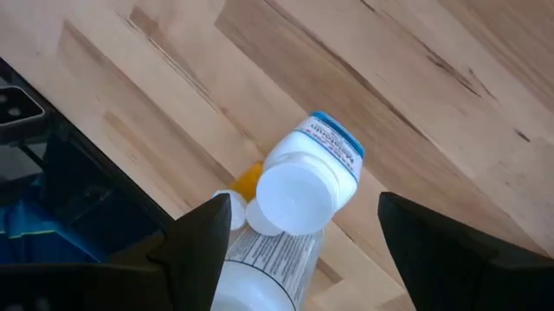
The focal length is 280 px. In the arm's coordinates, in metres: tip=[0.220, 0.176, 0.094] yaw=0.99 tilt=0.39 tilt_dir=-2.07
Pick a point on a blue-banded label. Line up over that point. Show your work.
Blue-banded label: at (331, 142)
Where the gripper would land: (321, 183)
Gap right in the image ≈ 0.000 m
Gap up in the image ≈ 0.013 m
Image right, in the arm's axes = (cos(yaw), sin(yaw)) = (cos(0.99), sin(0.99)) = (0.549, 0.836)
Image up, in the arm's axes = (-sin(yaw), cos(yaw)) = (-0.836, 0.549)
Move = gap right × image right + gap up × image up = 0.000 × (0.549, 0.836) + 0.013 × (-0.836, 0.549) = (-0.011, 0.007) m
Target = tip + move = (0.220, 0.176) + (-0.011, 0.007) = (0.209, 0.183) m
Distance to move = √((-0.011)² + 0.007²) = 0.013 m
Lined up before moving (within 0.02 m)? 0.013 < 0.02, so yes
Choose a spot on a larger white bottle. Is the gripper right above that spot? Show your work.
Larger white bottle: at (263, 258)
Where the gripper would land: (321, 183)
Gap right in the image ≈ -0.031 m
Gap up in the image ≈ -0.056 m
Image right, in the arm's axes = (cos(yaw), sin(yaw)) = (cos(0.99), sin(0.99)) = (0.549, 0.836)
Image up, in the arm's axes = (-sin(yaw), cos(yaw)) = (-0.836, 0.549)
Move = gap right × image right + gap up × image up = -0.031 × (0.549, 0.836) + (-0.056) × (-0.836, 0.549) = (0.030, -0.057) m
Target = tip + move = (0.220, 0.176) + (0.030, -0.057) = (0.250, 0.119) m
Distance to move = √(0.030² + (-0.057)²) = 0.064 m
Lined up (within 0.02 m)? 0.064 ≥ 0.02, so no
